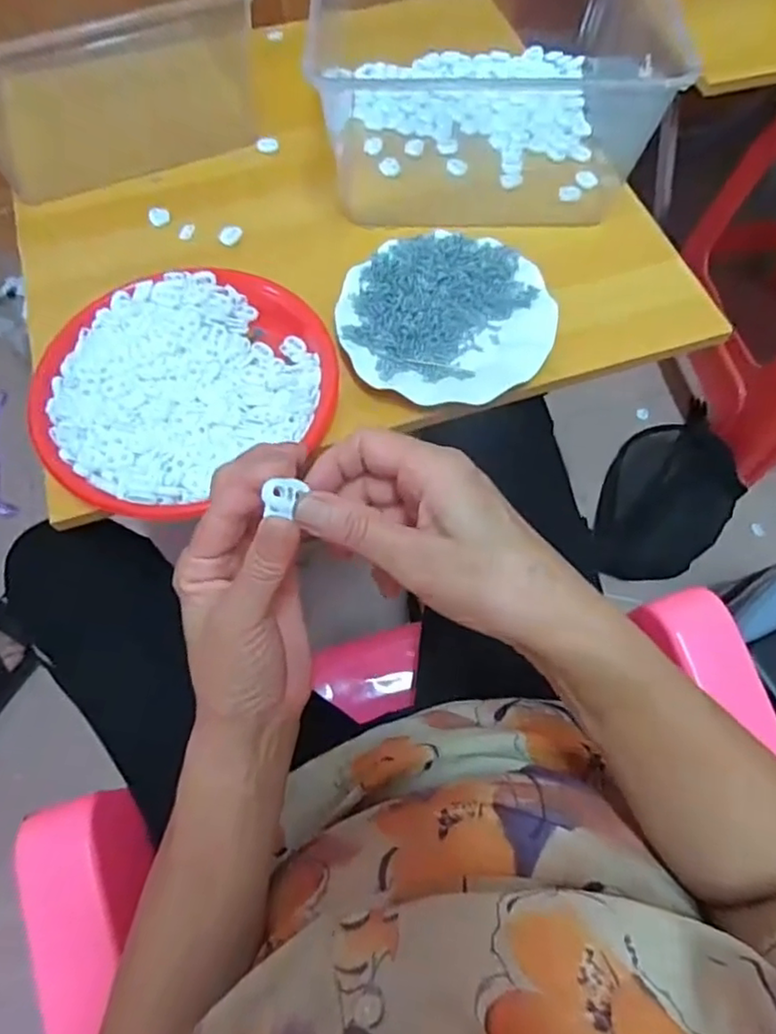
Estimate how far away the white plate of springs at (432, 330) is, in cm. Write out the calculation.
Edges: (333, 318), (558, 318)
True size: about 19.5 cm
Apparent size = 558 - 333 = 225 px
Focal length: about 630 px
Depth = focal length * true size / apparent size = 630 * 19.5 / 225 = 54.6 cm
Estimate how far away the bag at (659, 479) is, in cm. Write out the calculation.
Edges: (690, 402), (689, 567)
True size: about 26.8 cm
Apparent size = sqrt((690 - 689)^2 + (567 - 402)^2) = 165 px
Depth = focal length * true size / apparent size = 630 * 26.8 / 165 = 102.3 cm
